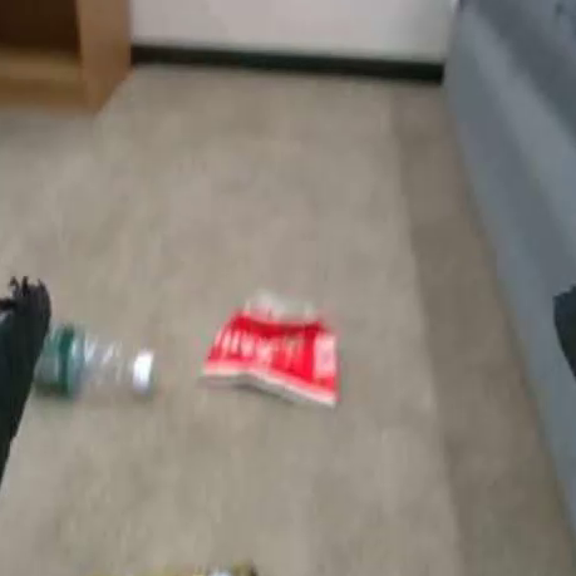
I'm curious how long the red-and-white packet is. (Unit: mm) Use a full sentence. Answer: The physical length of the red-and-white packet comes to roughly 153 millimeters.
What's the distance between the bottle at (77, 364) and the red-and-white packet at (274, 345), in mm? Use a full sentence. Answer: The direct distance between the bottle at (77, 364) and the red-and-white packet at (274, 345) works out to 239 millimeters.
